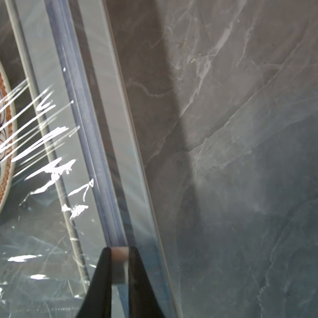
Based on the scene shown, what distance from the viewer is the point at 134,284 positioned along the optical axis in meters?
0.069

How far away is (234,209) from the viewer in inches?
7.54

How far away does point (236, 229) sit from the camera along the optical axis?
194 mm

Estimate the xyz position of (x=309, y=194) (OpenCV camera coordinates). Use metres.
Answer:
(0.140, 0.032, 0.210)

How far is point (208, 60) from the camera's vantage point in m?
0.170

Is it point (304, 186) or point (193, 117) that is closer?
point (193, 117)

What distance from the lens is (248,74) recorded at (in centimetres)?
18.1

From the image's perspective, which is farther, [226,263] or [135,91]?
[226,263]

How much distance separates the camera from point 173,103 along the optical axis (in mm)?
165

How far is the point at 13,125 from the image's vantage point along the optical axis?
0.350 ft

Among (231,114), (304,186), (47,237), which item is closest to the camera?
(47,237)

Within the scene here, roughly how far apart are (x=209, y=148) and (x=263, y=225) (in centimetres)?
9.0

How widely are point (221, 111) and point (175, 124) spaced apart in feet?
0.145

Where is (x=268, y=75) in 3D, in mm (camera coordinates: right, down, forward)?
(95, -71, 186)

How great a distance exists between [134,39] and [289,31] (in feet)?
0.456

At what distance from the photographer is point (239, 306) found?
204mm
